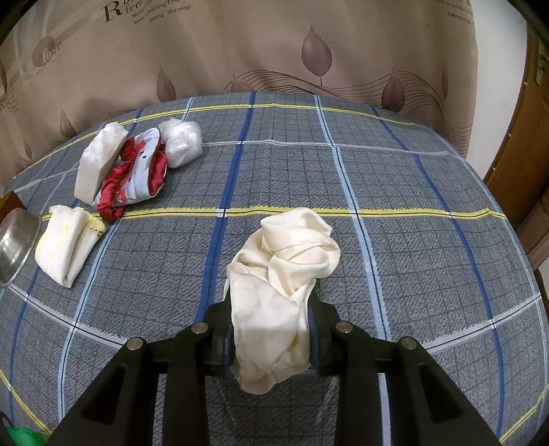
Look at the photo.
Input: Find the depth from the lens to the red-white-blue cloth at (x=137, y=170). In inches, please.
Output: 6.4 inches
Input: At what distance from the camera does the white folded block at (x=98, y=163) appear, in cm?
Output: 14.9 centimeters
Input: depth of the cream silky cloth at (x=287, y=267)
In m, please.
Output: 0.095 meters
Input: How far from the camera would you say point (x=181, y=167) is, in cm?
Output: 21.2 centimeters
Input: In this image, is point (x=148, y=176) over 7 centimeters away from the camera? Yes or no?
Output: yes
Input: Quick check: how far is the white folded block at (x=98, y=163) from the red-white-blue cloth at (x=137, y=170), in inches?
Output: 1.8 inches
